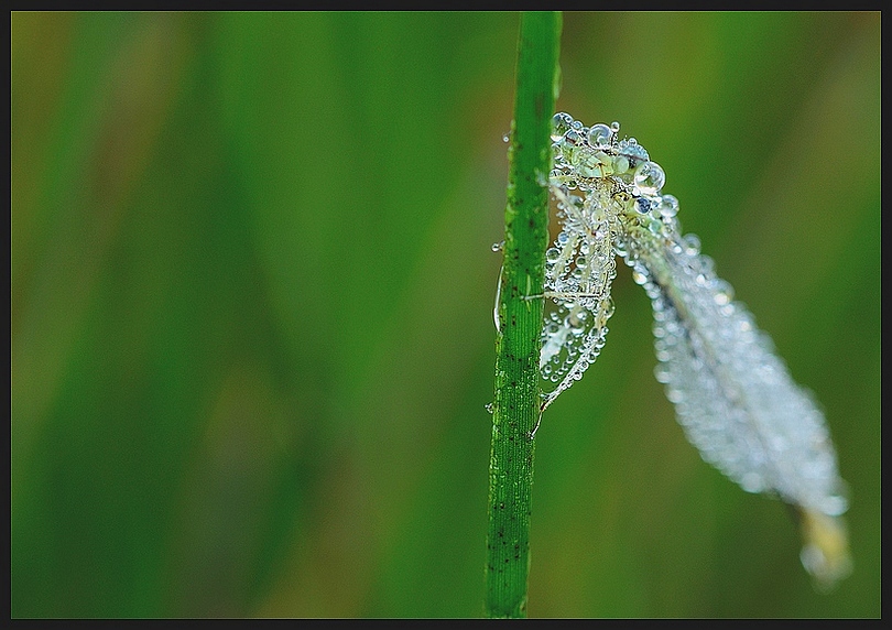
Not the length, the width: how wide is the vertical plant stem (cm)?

0.2 cm

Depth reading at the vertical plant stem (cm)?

6.7 cm

